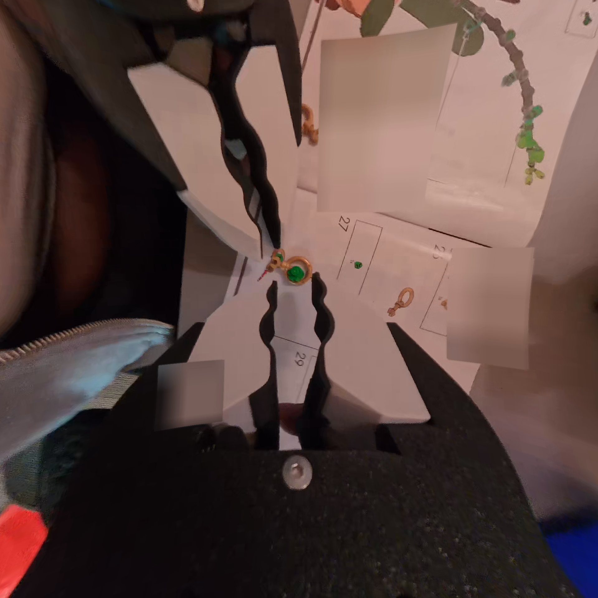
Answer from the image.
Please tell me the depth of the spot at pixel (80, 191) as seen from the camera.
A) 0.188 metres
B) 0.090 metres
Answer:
A
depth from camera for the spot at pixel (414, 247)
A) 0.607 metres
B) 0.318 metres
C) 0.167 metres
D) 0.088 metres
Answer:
C
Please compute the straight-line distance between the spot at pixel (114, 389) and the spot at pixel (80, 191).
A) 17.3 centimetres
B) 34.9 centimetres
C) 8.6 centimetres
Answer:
A
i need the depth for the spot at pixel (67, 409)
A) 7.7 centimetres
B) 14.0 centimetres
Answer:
B
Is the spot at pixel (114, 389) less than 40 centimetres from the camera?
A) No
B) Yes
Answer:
B
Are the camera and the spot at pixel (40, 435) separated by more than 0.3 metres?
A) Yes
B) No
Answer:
B
